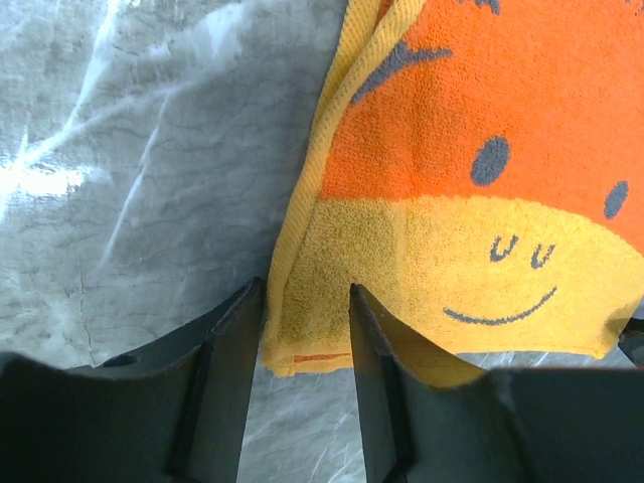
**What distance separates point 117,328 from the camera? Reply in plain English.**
The depth is 13.8 centimeters.

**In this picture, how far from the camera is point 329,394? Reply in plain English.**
19.3 centimeters, roughly.

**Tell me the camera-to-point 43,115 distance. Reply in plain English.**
The camera is 10.6 centimeters from point 43,115.

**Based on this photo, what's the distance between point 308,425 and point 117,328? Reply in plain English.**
Somewhere around 10.7 centimeters.

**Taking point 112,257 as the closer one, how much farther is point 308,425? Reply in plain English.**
My estimate is 6.8 centimeters.

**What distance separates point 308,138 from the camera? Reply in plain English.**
Point 308,138 sits about 13.6 centimeters away.

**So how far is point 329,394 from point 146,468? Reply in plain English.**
It's about 14.0 centimeters.

